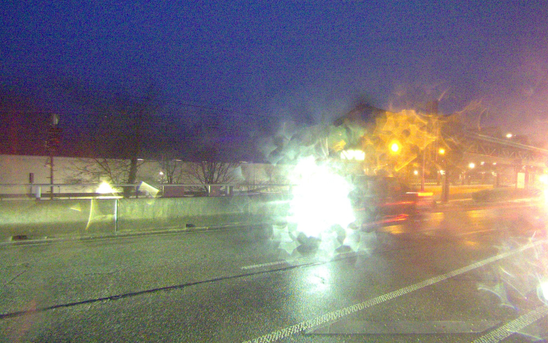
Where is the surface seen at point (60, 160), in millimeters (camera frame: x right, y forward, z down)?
(-29398, 39259, -1490)

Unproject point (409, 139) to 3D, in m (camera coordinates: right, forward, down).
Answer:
(7.01, 14.58, -1.59)

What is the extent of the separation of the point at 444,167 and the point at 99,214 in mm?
19722

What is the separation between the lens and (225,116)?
3075 cm

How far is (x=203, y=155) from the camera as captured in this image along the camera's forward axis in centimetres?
2941

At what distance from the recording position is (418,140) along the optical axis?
46.5ft

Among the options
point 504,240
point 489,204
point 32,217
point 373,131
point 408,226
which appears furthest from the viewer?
point 373,131

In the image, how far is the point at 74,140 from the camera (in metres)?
23.6

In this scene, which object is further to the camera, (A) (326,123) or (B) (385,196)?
(A) (326,123)

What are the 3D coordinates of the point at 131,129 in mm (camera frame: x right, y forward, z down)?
(-14191, 28402, -3992)

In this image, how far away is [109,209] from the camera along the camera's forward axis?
22.6ft

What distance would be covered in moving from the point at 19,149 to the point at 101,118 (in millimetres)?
17922

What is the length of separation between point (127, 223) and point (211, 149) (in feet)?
73.4

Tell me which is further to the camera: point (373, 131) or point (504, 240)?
point (373, 131)

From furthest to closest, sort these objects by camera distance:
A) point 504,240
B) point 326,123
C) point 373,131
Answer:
point 326,123
point 373,131
point 504,240

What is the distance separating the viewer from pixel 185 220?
766 centimetres

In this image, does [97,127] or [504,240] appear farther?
[97,127]

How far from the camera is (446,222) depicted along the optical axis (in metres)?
8.92

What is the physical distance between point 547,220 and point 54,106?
19658 mm

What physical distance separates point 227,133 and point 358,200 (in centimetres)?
2504

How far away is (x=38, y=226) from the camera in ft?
20.3

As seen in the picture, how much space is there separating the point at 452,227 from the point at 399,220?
178 centimetres

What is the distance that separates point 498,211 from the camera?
1201 cm
